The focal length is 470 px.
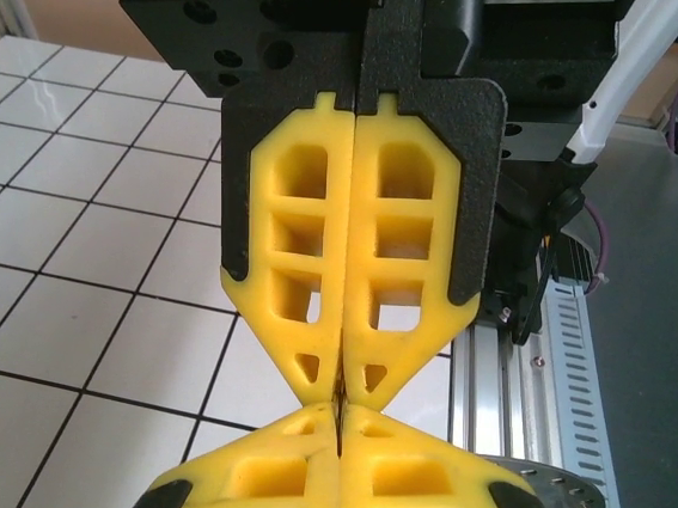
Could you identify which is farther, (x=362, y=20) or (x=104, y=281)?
(x=104, y=281)

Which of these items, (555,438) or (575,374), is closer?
(555,438)

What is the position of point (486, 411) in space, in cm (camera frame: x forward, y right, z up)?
(39.7, 12.3, -13.2)

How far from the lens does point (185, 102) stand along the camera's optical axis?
64.1 centimetres

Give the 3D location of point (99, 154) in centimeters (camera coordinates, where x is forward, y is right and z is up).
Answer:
(56.0, -28.8, 11.9)

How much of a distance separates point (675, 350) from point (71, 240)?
0.603 m

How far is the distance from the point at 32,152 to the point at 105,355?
30.8cm

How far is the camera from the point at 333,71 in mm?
89

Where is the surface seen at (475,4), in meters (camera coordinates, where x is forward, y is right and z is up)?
(0.084, 0.024, 0.044)

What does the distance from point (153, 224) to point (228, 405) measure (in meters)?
0.222

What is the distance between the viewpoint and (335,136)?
0.291 ft

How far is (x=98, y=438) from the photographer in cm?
35.7

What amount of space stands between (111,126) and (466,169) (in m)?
0.618

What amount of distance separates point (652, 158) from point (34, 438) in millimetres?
764

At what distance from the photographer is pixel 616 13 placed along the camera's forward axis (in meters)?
0.101

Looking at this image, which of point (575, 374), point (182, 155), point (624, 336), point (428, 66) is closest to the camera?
point (428, 66)

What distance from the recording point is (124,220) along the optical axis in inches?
19.60

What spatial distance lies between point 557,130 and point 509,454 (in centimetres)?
32.6

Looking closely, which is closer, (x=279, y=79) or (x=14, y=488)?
(x=279, y=79)

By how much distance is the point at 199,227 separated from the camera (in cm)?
50.0

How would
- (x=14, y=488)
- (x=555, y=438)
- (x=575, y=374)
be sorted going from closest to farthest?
1. (x=14, y=488)
2. (x=555, y=438)
3. (x=575, y=374)

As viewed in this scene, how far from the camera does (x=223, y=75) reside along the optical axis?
12.2 cm

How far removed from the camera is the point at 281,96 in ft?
0.296
